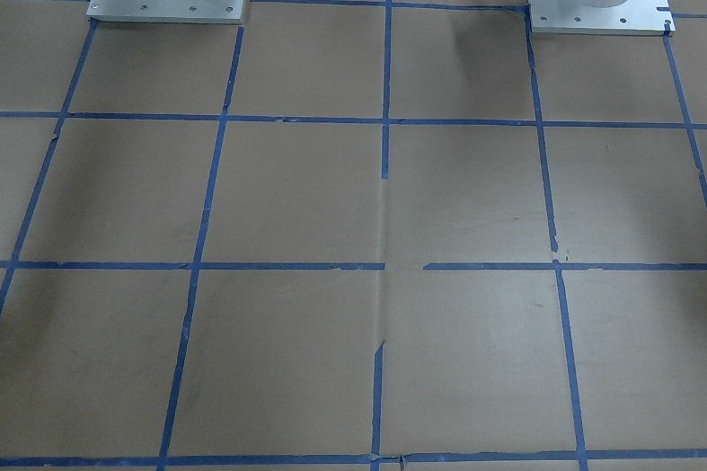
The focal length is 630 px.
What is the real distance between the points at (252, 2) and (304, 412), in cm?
68.5
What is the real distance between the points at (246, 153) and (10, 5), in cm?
50.8
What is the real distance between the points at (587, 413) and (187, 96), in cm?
74.0
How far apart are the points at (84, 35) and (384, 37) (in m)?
0.49
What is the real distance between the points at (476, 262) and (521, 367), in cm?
14.9
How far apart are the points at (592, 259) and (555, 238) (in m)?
0.06
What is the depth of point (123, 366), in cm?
77.1
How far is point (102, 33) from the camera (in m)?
1.03
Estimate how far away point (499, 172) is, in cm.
93.6
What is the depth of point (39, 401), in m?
0.75
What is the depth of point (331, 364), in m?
0.78
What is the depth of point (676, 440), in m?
0.76
